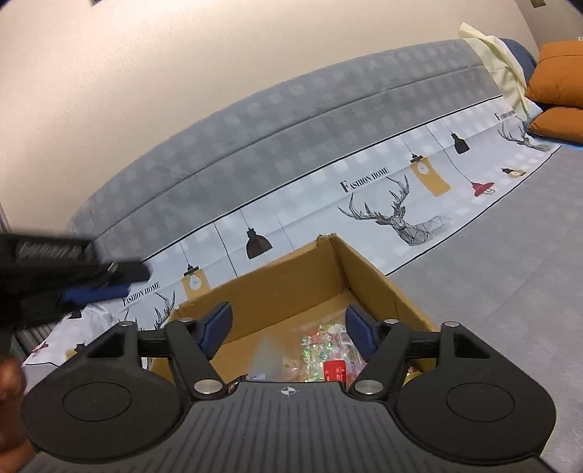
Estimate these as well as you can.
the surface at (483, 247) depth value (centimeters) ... 39
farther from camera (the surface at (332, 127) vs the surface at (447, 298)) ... surface at (332, 127)
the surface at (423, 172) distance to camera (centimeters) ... 60
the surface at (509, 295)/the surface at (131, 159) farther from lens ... surface at (131, 159)
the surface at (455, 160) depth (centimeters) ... 60
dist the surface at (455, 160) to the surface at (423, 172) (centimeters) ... 12
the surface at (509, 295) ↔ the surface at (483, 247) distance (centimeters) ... 14
